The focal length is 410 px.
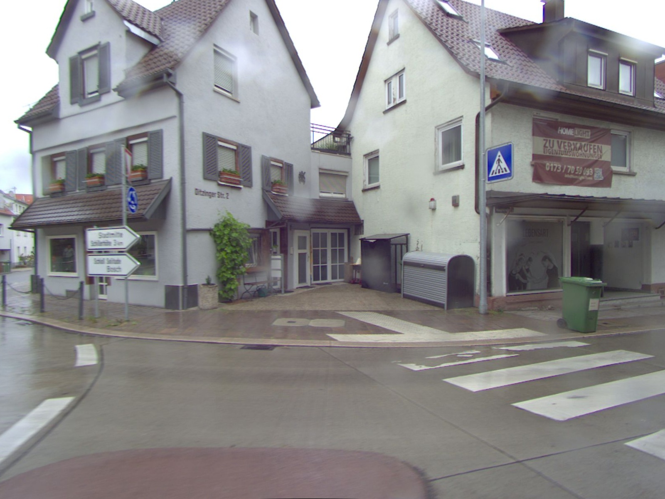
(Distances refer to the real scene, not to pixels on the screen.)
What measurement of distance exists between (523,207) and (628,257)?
225 inches

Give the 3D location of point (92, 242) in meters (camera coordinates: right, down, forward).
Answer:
(-5.41, -0.15, 8.96)

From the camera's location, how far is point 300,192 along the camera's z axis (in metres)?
15.4

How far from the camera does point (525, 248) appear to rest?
1116 centimetres

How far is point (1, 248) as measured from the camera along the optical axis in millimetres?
43843

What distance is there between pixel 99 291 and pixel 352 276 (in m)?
9.20

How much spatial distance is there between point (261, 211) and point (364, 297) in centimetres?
420

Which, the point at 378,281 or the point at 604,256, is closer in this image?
the point at 378,281

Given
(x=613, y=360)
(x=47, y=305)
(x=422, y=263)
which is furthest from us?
(x=613, y=360)

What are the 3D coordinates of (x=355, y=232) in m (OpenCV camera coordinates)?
(0.94, -0.66, 16.92)

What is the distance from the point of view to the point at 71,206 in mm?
11586

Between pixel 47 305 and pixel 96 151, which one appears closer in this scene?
pixel 96 151

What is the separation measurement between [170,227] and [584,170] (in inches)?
469

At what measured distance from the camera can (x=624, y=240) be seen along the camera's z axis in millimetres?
14197

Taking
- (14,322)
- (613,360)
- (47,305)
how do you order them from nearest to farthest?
1. (14,322)
2. (47,305)
3. (613,360)

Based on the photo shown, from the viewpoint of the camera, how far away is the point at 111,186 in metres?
11.3

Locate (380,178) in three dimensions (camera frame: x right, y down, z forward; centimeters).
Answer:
(174, -250, 1504)

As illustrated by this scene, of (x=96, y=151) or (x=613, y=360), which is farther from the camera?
(x=613, y=360)

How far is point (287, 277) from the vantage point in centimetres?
1450

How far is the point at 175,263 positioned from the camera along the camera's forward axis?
10.1 m

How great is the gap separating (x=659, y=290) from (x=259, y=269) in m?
13.2

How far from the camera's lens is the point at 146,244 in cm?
1071

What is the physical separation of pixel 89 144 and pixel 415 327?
10.6m
